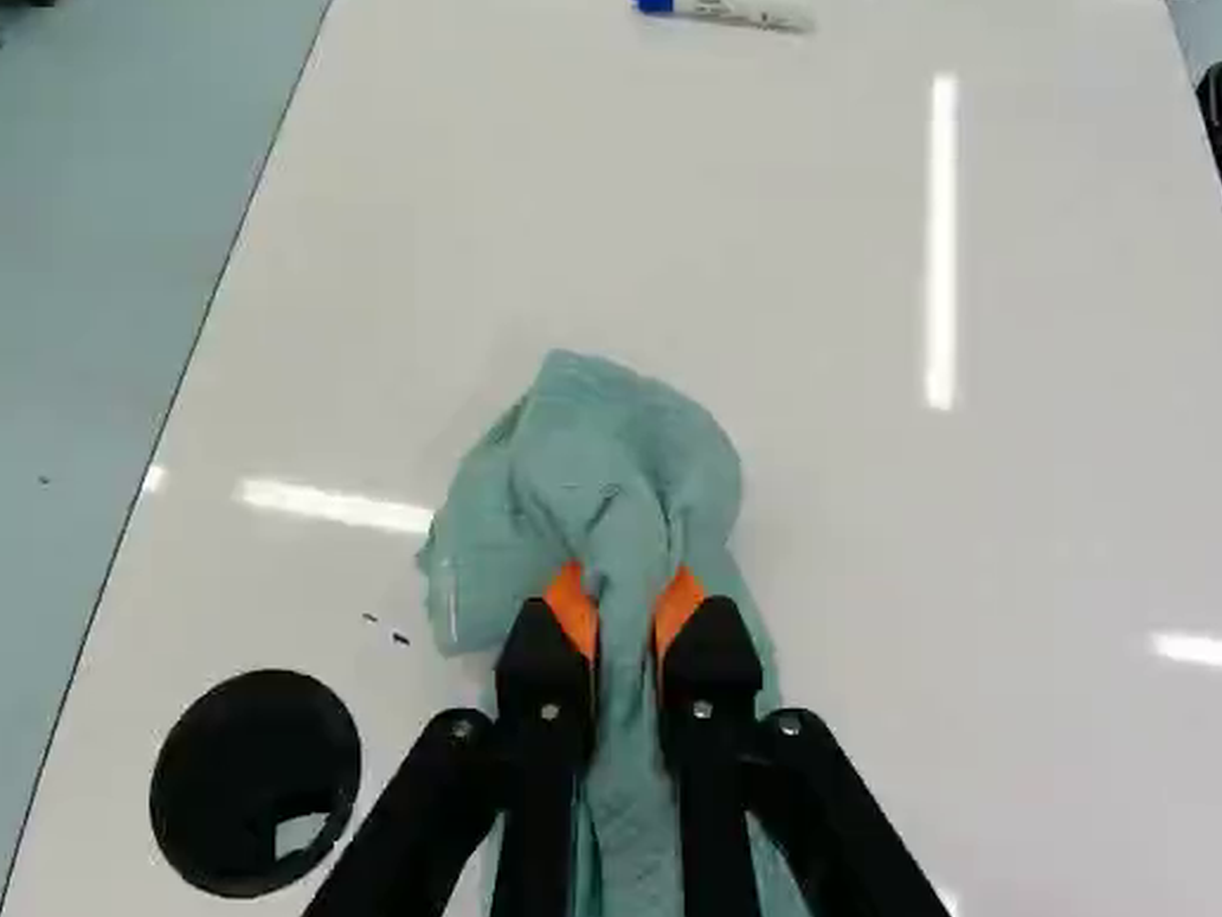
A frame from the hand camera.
Assuming the axes x right, y forward, z up, what is the location of the round black grommet in cm relative to the camera? -> (-15.6, 24.5, -12.0)
